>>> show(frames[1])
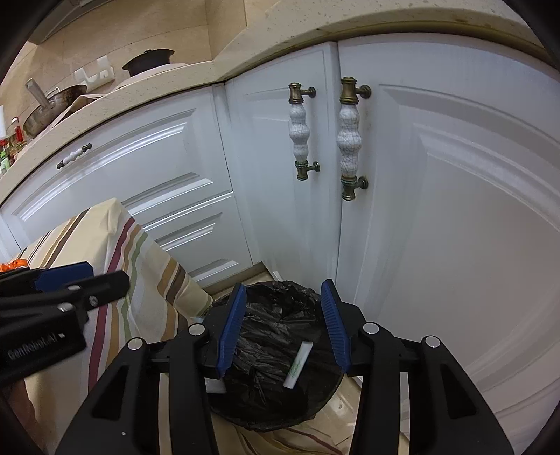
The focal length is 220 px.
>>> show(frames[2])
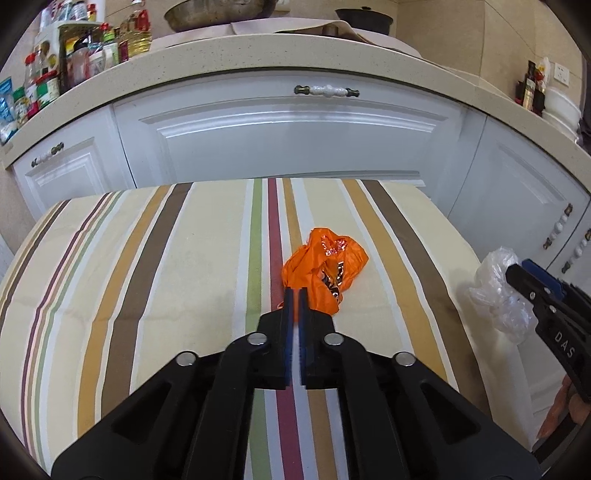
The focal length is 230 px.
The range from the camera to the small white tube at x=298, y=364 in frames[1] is 335 mm.
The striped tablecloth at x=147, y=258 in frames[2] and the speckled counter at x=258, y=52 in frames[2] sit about 328 mm from each other.
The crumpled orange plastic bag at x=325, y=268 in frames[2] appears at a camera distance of 160 mm.
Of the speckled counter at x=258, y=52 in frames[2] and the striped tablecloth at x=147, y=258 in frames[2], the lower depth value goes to the striped tablecloth.
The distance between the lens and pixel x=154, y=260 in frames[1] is 366 mm.
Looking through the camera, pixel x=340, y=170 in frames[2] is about 476 mm away.
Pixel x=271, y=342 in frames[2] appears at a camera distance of 80 mm.
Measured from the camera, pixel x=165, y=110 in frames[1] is 395 mm away.
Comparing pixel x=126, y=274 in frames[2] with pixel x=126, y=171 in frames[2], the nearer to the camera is pixel x=126, y=274 in frames[2].
